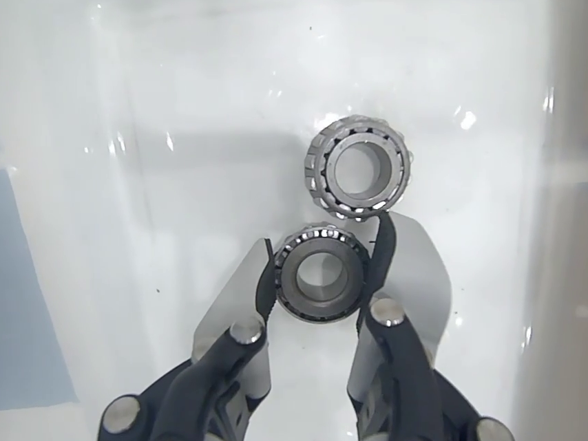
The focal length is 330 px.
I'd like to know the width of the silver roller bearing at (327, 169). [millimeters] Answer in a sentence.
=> Measured across, the silver roller bearing at (327, 169) comes to 37 millimeters.
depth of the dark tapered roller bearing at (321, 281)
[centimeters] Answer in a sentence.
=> The dark tapered roller bearing at (321, 281) appears at a camera distance of 12.8 centimeters.
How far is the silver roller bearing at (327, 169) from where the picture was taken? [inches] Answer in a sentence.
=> The silver roller bearing at (327, 169) appears at a camera distance of 4.5 inches.
